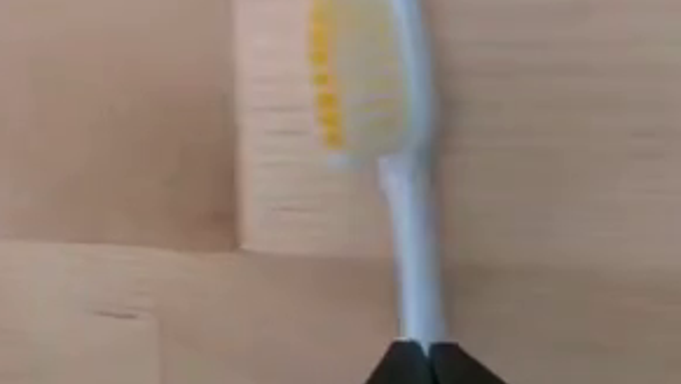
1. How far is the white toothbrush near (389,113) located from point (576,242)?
That's roughly 33 mm.
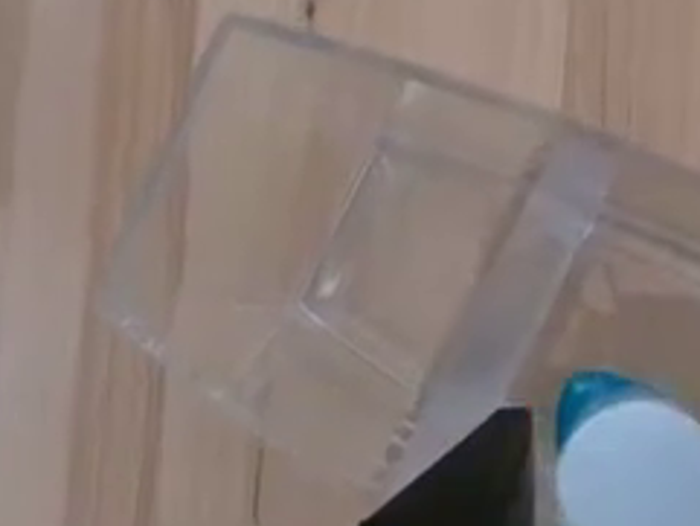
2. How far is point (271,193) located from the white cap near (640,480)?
That's roughly 162 mm.
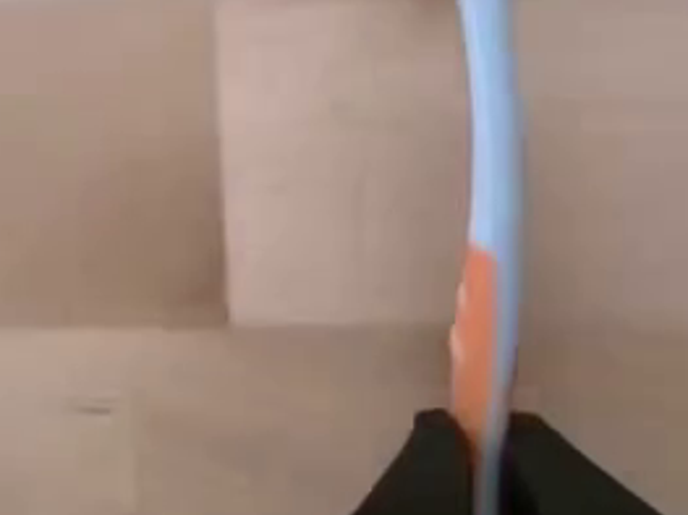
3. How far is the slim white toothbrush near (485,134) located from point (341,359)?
That's roughly 37 mm.
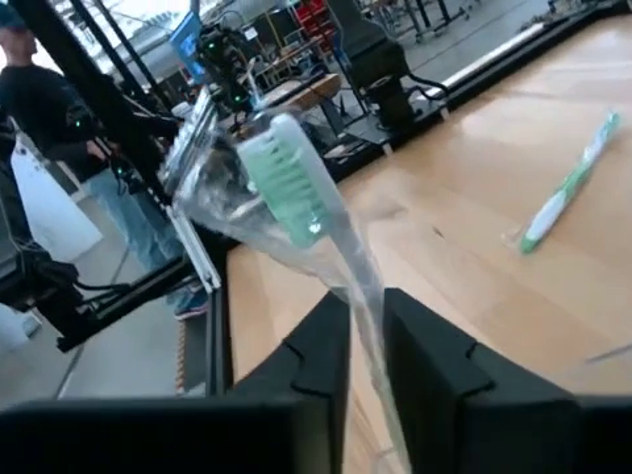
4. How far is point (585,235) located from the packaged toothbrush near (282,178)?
That's roughly 282 mm.
